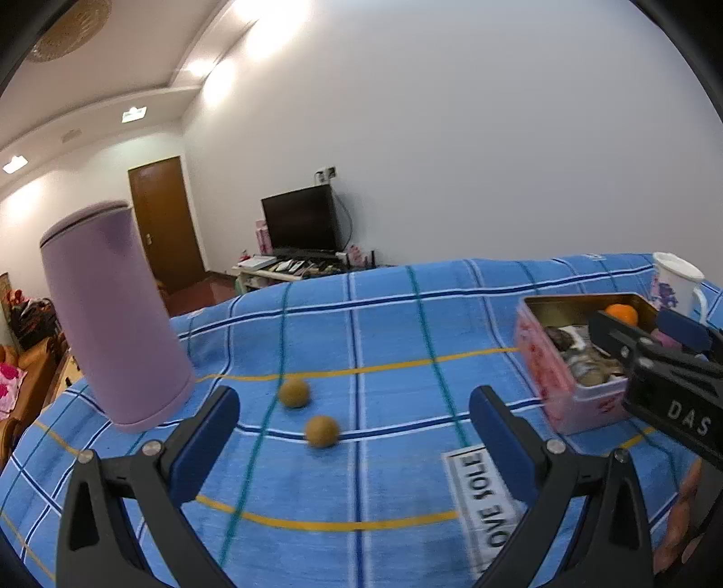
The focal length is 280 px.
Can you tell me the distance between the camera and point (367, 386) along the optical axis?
24.9 centimetres

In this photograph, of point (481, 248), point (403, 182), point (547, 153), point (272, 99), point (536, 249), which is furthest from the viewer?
point (272, 99)

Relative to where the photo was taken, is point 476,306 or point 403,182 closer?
point 476,306

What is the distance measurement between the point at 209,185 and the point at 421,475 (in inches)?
148.41

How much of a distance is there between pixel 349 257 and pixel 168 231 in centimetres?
345.0

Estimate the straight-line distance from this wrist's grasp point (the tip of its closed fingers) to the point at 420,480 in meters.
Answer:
0.091

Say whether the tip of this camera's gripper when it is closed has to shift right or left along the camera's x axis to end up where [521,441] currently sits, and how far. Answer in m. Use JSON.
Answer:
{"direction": "right", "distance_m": 0.051}

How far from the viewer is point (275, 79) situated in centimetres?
158.2

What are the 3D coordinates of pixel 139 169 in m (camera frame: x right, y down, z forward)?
(-3.196, -2.084, 2.782)

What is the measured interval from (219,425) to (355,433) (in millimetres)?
137

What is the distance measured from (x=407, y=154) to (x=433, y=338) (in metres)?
1.332

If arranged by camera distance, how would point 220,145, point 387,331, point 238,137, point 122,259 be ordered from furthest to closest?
1. point 220,145
2. point 238,137
3. point 387,331
4. point 122,259

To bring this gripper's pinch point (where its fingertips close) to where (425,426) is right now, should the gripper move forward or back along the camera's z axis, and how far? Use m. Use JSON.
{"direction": "forward", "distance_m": 0.065}

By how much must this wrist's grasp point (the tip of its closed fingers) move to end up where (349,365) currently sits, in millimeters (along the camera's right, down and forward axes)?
(-5, 22, 146)

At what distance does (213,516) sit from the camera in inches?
5.08

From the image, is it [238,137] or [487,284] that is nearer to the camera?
[487,284]

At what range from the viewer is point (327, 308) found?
0.317m

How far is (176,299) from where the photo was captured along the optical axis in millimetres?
3345

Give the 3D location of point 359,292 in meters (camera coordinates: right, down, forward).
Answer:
(0.006, -0.020, 0.325)

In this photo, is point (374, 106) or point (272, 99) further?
point (272, 99)

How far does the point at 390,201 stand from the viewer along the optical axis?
1.490 metres

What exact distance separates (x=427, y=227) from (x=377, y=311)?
124.2 cm

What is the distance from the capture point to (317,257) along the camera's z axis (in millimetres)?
1837

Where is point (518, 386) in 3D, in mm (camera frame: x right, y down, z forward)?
(147, 69, 210)

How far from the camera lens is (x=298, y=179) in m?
1.895

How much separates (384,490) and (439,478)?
3.7 cm

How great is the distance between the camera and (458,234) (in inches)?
51.35
